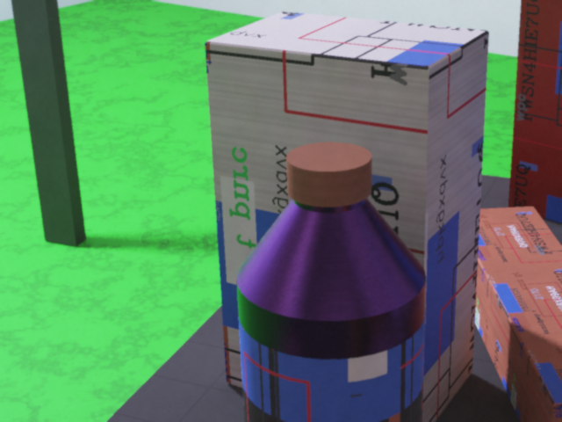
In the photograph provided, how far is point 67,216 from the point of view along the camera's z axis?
6.880ft

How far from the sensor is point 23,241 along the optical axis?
216.0 centimetres

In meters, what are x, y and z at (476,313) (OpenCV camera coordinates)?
(0.105, 0.055, 0.535)

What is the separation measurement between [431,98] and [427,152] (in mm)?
22

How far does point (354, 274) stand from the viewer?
34.0 cm

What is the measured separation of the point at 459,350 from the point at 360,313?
0.149m

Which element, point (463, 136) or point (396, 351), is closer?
point (396, 351)

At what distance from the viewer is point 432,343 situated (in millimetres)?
436

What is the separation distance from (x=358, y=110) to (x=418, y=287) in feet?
0.274

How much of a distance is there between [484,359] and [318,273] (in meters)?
0.198

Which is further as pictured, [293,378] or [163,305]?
[163,305]

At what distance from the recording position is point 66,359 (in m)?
1.706

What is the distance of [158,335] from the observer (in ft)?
5.806

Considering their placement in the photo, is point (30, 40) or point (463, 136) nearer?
point (463, 136)

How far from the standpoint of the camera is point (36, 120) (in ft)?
6.667

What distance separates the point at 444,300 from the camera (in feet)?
1.443

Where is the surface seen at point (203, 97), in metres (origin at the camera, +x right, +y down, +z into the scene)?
(-0.243, -0.356, 3.116)
